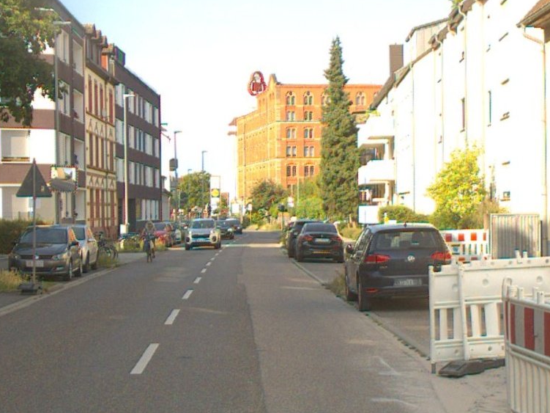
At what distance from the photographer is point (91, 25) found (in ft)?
256

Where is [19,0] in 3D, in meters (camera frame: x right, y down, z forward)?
(-9.88, -7.57, 45.72)

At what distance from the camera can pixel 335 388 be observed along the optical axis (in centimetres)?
1105

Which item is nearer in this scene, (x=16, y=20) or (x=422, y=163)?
(x=16, y=20)

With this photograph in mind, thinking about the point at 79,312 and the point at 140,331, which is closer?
the point at 140,331

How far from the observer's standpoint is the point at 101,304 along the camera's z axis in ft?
74.1

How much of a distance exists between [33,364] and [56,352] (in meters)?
1.24

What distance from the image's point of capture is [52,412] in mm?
9681

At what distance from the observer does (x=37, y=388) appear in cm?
1115

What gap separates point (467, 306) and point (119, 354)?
422 centimetres

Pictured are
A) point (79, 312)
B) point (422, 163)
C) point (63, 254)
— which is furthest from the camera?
point (422, 163)

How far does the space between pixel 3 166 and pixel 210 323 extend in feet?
155

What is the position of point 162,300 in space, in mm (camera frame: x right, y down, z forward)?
(-2224, 1763, 23191)

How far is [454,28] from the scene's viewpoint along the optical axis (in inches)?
2161

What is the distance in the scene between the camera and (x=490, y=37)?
4512cm

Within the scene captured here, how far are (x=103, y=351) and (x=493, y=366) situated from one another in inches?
194

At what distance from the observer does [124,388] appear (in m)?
11.0

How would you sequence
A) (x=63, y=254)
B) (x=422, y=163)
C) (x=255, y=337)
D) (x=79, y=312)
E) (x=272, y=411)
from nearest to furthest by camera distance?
(x=272, y=411), (x=255, y=337), (x=79, y=312), (x=63, y=254), (x=422, y=163)

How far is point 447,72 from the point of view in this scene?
5490 cm

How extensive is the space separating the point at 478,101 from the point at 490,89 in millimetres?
1726

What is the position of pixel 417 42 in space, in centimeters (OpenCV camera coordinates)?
(805, -876, 6684)

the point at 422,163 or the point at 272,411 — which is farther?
the point at 422,163

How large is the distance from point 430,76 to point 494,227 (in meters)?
26.7
